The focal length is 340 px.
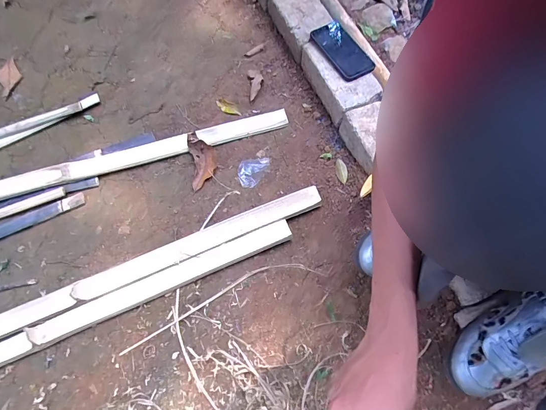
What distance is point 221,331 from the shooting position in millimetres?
598

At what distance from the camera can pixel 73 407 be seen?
0.557 meters

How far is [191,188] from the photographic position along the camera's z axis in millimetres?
727

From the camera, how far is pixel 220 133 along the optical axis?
76.3cm

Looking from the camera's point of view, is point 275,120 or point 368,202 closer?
point 368,202

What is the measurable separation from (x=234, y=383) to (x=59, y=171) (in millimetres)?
554

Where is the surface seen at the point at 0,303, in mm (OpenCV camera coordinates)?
(-510, 184, 621)

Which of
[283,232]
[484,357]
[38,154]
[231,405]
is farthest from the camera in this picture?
[38,154]

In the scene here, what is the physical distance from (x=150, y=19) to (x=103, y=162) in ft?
1.522

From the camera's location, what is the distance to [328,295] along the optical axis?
2.043 feet

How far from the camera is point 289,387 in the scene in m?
0.553

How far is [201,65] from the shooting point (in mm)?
859

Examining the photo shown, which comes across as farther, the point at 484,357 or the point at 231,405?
the point at 231,405

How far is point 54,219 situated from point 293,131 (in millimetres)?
546

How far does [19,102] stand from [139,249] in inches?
20.30

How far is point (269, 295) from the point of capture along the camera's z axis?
625 mm

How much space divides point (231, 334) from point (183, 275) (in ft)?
0.451

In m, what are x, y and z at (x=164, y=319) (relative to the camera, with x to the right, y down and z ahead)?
(-0.199, 0.209, 0.615)

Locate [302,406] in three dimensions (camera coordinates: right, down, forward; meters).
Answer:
(0.046, 0.319, 0.538)

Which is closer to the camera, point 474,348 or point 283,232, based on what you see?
point 474,348

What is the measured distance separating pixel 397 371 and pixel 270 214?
0.391 m

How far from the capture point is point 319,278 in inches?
25.15

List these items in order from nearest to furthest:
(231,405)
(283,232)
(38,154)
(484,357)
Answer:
(484,357)
(231,405)
(283,232)
(38,154)
